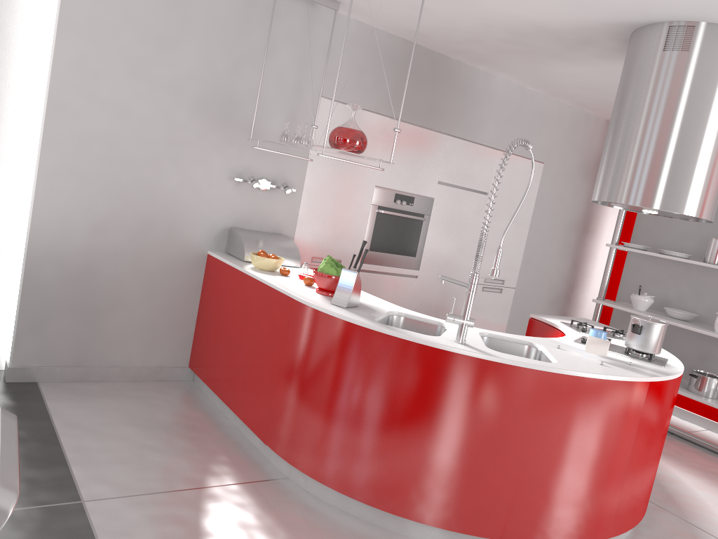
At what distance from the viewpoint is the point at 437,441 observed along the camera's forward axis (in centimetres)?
265

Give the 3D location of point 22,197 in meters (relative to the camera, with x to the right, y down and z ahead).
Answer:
(-1.94, -0.41, 3.58)

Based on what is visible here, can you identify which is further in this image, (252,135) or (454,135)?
(454,135)

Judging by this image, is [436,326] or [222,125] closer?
[436,326]

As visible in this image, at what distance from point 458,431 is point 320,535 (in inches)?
28.5

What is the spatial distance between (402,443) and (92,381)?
2.13 m

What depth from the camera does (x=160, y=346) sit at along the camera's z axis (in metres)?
4.01

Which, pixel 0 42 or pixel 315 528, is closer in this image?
pixel 315 528

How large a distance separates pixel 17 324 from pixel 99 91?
4.57ft

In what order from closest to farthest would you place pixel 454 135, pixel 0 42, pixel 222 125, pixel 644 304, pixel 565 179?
pixel 0 42
pixel 222 125
pixel 454 135
pixel 644 304
pixel 565 179

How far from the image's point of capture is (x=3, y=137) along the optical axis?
3.47 m

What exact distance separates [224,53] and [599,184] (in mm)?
2367

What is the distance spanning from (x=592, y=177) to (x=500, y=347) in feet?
11.8

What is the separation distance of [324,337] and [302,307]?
0.22m

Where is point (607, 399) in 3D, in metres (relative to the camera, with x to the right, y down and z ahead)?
(1.08, 0.56, 2.69)

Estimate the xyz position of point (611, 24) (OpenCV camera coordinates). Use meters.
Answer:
(1.38, -1.34, 3.41)

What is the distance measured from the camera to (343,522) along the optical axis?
2.75 m

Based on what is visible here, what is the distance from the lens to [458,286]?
537 cm

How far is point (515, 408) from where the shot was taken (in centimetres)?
260

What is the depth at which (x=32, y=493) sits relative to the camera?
2505 millimetres

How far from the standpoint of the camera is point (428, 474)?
2664mm

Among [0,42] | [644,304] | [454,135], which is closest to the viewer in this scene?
[0,42]

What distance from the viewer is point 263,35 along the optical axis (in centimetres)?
396
